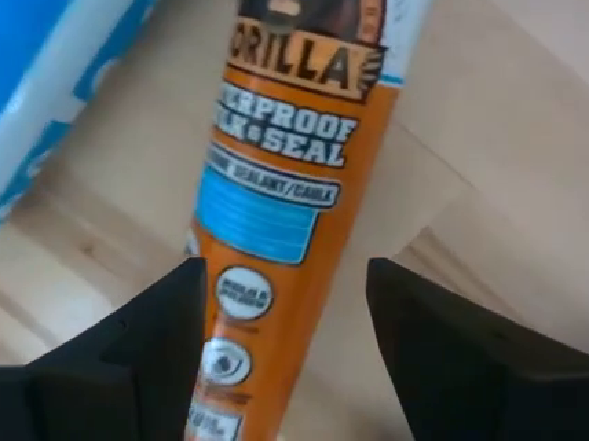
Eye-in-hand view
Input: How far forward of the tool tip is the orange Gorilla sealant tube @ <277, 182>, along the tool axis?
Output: 1.3cm in the pointing direction.
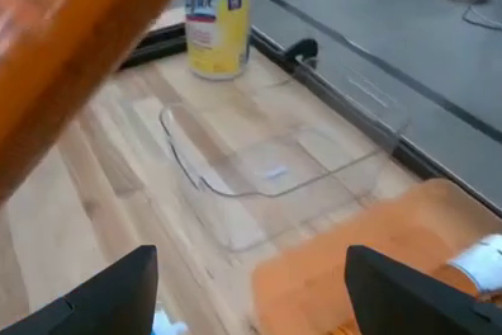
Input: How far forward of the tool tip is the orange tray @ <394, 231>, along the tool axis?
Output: 32.2cm in the pointing direction.
